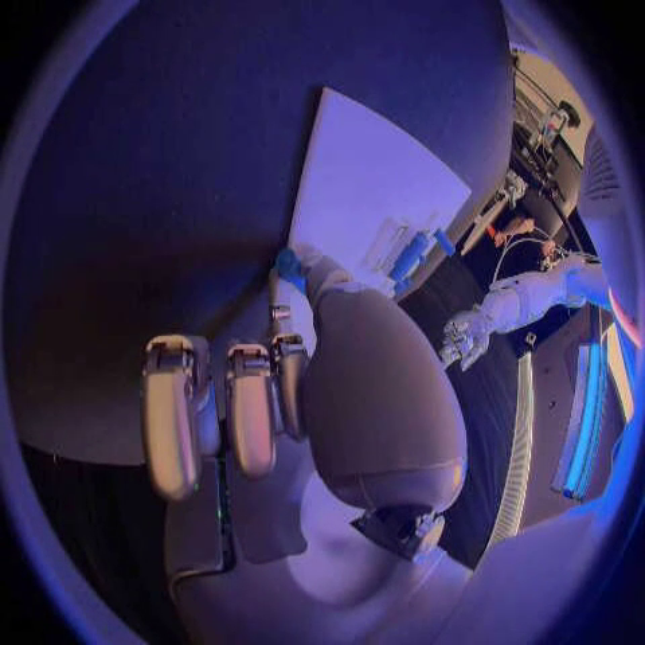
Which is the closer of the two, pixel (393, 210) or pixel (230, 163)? Pixel (230, 163)
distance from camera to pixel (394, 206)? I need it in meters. 0.153 metres
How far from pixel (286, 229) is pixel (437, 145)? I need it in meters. 0.156 metres
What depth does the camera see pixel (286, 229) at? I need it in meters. 0.109 metres
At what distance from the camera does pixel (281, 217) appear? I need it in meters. 0.099 metres
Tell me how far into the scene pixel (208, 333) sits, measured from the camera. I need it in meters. 0.129 metres
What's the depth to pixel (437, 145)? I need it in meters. 0.117 metres
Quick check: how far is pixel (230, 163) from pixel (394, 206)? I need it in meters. 0.148 metres
